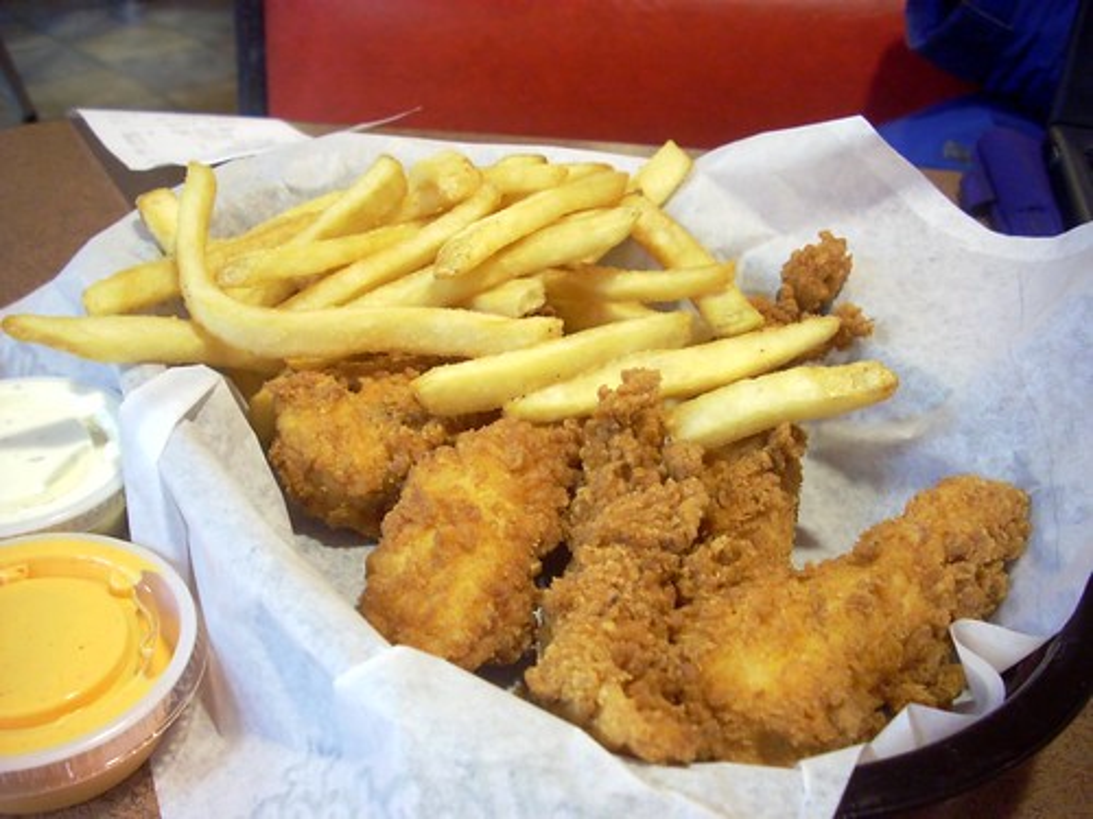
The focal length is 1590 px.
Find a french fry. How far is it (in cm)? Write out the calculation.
Location: (339, 319)
Edges: (178, 263), (554, 337)
Size in the image = sqrt((554 - 178)**2 + (337 - 263)**2) = 383 px
Physical size ~ 8.9 cm
Depth = focal length * physical size / size in the image = 1590 * 8.9 / 383 = 36.9 cm
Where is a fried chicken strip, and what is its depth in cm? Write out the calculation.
Location: (621, 582)
Edges: (613, 748), (639, 372)
Size in the image = sqrt((639 - 613)**2 + (748 - 372)**2) = 377 px
Physical size ~ 7.7 cm
Depth = focal length * physical size / size in the image = 1590 * 7.7 / 377 = 32.5 cm
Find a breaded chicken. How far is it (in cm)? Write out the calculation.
Location: (739, 601)
Edges: (543, 601), (1002, 597)
Size in the image = sqrt((1002 - 543)**2 + (601 - 597)**2) = 459 px
Physical size ~ 9.4 cm
Depth = focal length * physical size / size in the image = 1590 * 9.4 / 459 = 32.6 cm
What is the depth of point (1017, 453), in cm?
37.1
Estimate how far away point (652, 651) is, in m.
0.32
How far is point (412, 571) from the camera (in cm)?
33.4
